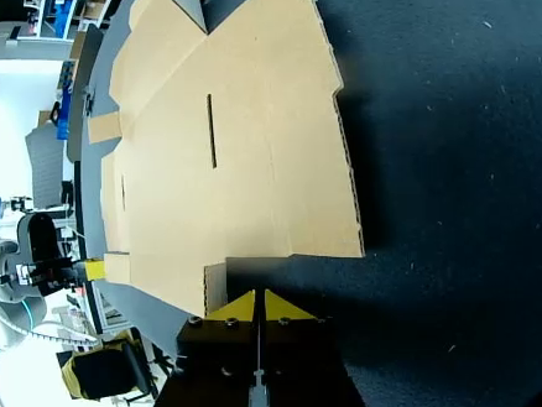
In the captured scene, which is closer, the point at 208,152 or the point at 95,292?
the point at 208,152

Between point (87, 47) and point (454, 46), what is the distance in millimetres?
2447

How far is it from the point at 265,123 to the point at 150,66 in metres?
0.185

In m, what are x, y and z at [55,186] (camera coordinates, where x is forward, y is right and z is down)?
(2.195, -2.425, -0.193)

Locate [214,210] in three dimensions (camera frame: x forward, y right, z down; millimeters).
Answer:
(137, -30, 4)

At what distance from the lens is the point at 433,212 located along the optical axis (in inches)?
2.56

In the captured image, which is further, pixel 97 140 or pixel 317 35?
pixel 97 140

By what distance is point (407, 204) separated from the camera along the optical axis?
0.071m

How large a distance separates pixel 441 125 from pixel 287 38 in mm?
67

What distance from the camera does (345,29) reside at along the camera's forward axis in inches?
3.09

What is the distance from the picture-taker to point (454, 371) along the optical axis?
55 millimetres

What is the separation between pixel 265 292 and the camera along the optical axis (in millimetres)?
107

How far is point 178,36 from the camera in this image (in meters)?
0.169

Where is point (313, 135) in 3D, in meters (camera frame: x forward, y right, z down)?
(0.085, 0.014, -0.023)

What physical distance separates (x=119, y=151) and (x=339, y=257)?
0.977 feet

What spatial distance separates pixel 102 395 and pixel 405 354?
2.728 meters

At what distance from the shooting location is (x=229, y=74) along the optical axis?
0.125 meters

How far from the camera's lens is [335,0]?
0.260ft

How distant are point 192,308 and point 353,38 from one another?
0.560 ft

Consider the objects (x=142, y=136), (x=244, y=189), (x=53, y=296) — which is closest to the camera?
(x=244, y=189)

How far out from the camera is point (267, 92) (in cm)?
10.4

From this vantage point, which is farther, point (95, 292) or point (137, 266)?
point (95, 292)

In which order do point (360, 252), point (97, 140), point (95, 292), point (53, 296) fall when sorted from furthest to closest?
point (53, 296) > point (95, 292) > point (97, 140) > point (360, 252)
